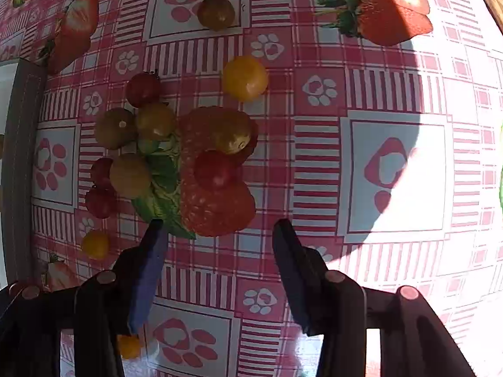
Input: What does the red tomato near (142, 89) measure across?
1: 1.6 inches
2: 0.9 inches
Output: 2: 0.9 inches
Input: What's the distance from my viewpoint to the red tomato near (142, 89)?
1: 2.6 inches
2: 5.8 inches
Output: 2: 5.8 inches
